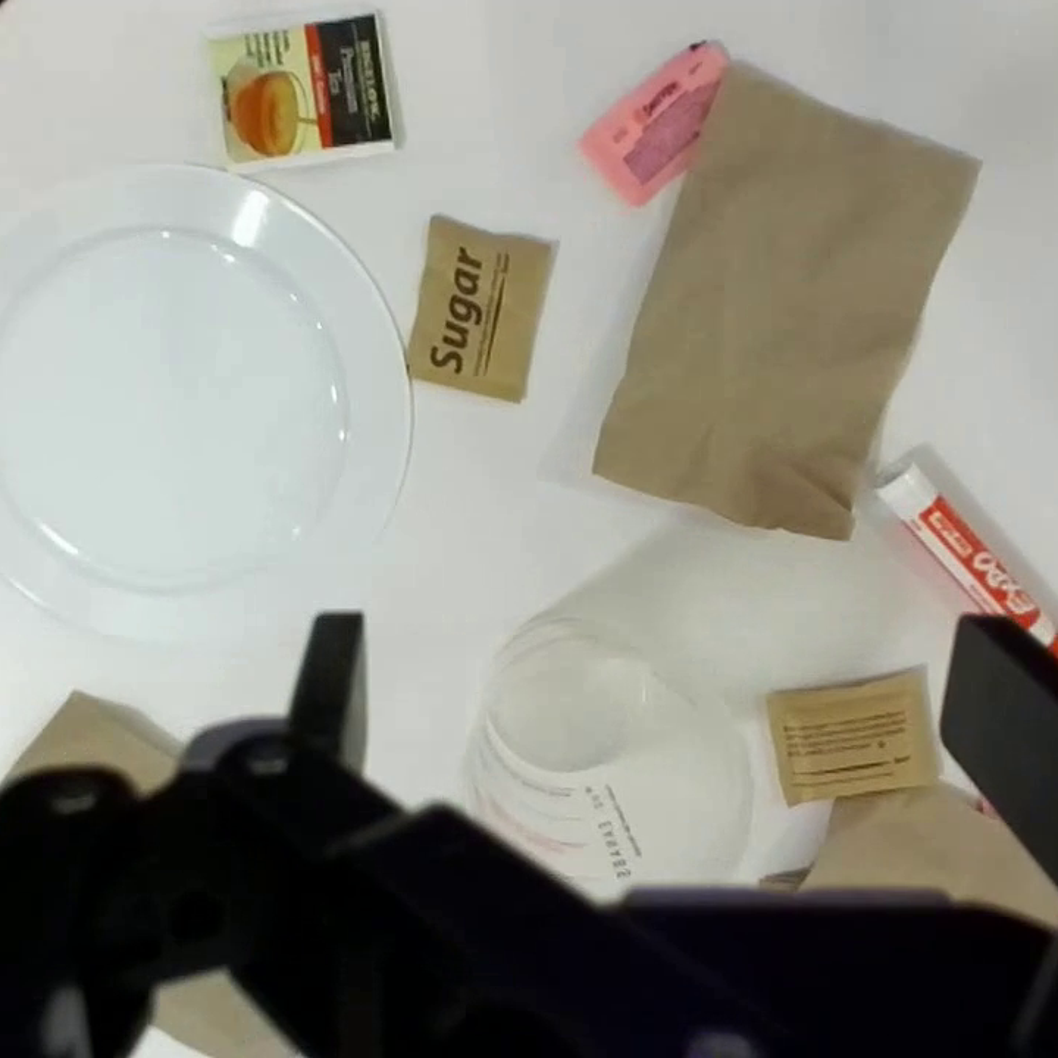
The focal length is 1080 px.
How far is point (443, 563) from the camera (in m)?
0.435
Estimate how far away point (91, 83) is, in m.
0.403
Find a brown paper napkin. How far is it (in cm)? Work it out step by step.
Location: (825, 196)
Opposite edges: (713, 510), (852, 116)
Size in pixels = √((852 − 713)² + (510 − 116)²) = 418 px
Actual size ≈ 16.0 cm
Depth = focal length × actual size ÷ size in pixels = 1080 × 16.0 ÷ 418 = 41.3 cm
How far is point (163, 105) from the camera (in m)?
0.405
